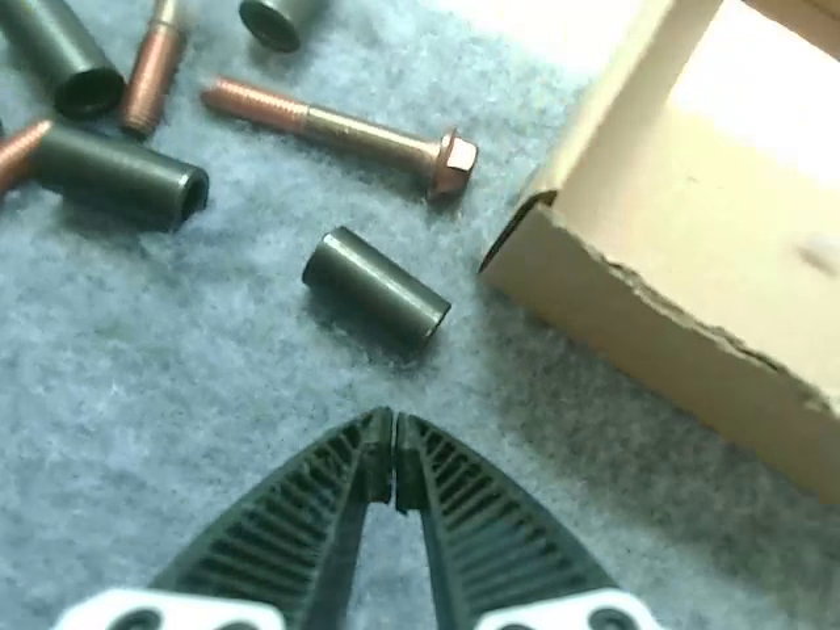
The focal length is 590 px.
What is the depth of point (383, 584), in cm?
13.8
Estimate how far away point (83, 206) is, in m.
0.147
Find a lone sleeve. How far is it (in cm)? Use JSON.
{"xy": [377, 288], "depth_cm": 13.9}
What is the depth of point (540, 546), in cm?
8.8
